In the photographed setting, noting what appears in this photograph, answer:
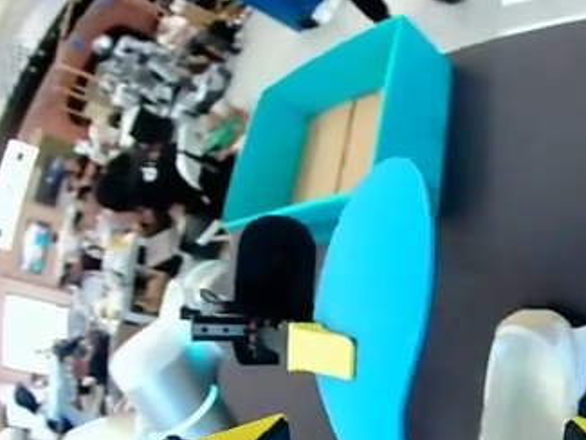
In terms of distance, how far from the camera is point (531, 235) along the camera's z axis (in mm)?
375

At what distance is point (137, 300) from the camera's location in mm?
2756

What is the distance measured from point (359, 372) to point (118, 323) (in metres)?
2.551

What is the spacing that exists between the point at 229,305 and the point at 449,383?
298 millimetres

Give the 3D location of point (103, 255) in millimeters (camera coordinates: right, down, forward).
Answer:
(-1400, 178, 2510)

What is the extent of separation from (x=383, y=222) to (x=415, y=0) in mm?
2410

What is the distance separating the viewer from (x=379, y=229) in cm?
18.9

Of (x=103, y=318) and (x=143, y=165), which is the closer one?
(x=143, y=165)

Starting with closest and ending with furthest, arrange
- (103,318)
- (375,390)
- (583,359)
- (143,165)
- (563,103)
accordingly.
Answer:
(375,390)
(583,359)
(563,103)
(143,165)
(103,318)

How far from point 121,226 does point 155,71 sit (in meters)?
2.200

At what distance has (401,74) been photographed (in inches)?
18.37

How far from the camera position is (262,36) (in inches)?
156.12

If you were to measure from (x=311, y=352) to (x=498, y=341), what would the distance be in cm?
18.7

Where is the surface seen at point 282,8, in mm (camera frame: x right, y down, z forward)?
(-235, -1743, 2835)

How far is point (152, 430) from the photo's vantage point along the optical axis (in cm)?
36.9

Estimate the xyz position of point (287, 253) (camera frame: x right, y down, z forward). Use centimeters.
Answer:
(-0.4, 2.5, 29.5)

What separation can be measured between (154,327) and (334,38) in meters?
2.694

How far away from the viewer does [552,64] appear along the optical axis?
0.415 meters

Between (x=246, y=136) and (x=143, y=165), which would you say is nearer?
(x=246, y=136)

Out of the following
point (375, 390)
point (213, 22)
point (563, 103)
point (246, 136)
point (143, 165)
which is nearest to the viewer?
point (375, 390)

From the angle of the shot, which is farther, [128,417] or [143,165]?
[143,165]

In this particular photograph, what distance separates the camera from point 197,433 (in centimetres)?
36.4

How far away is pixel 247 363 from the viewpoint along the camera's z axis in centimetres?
27.0
